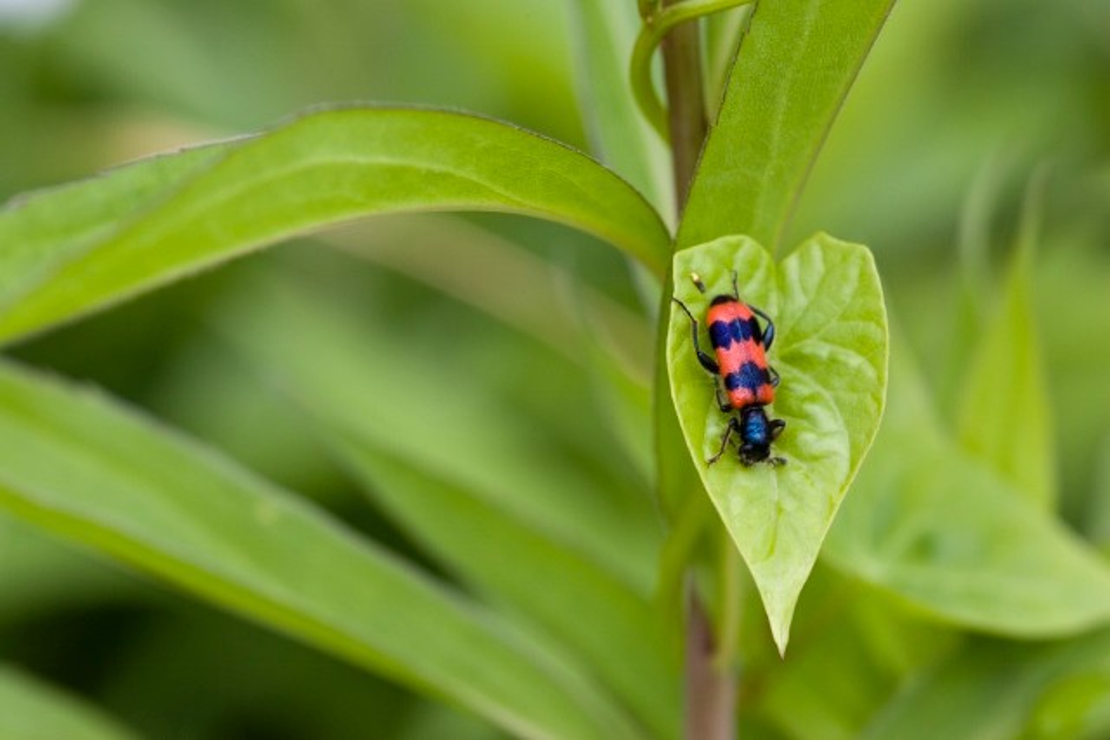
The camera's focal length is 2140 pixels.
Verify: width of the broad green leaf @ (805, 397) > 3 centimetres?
No
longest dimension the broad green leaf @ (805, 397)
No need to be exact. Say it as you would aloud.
Three centimetres
